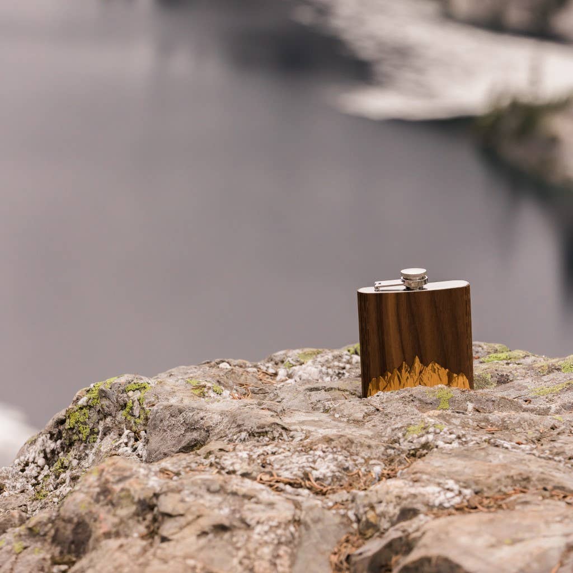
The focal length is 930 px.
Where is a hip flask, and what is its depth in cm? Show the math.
Location: (414, 333)
Edges: (362, 384), (469, 283)
Size in the image = √((469 − 362)² + (384 − 283)²) = 147 px
True size ≈ 12.1 cm
Depth = focal length × true size / size in the image = 930 × 12.1 / 147 = 76.6 cm
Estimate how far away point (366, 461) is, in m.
0.589
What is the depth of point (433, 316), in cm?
77.0
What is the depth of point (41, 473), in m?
0.728
